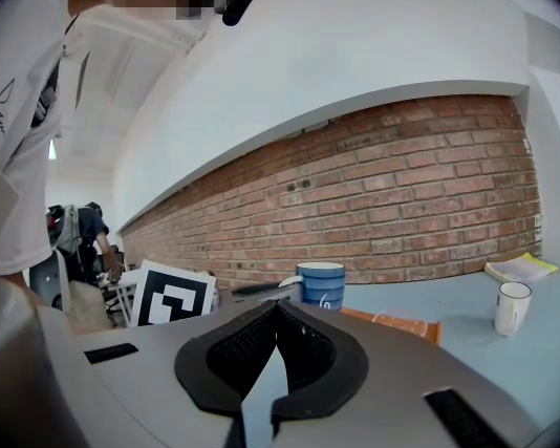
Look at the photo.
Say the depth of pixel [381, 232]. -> Close to 0.525 m.
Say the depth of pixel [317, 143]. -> Close to 0.612 m.
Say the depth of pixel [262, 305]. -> Close to 0.097 m.
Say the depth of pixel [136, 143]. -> Close to 1.422 m.
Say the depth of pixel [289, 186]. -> Close to 0.686 m.
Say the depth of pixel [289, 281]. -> Close to 0.214 m.
